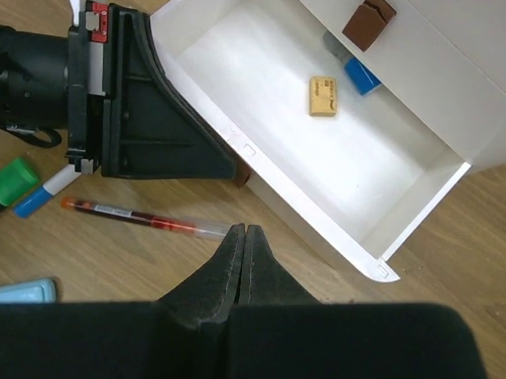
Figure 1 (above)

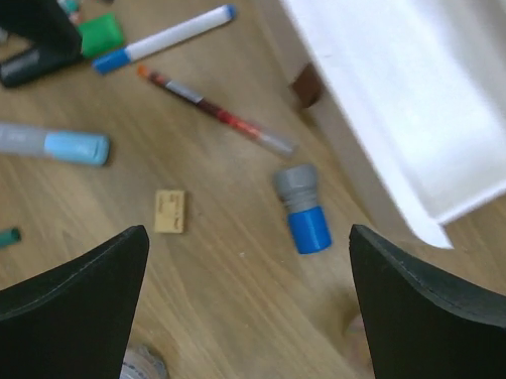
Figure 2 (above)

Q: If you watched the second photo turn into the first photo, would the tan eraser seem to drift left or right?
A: Right
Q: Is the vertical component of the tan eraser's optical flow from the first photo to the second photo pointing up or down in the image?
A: Down
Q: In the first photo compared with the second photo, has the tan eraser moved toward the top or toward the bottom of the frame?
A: Toward the top
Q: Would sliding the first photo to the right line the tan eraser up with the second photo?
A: No
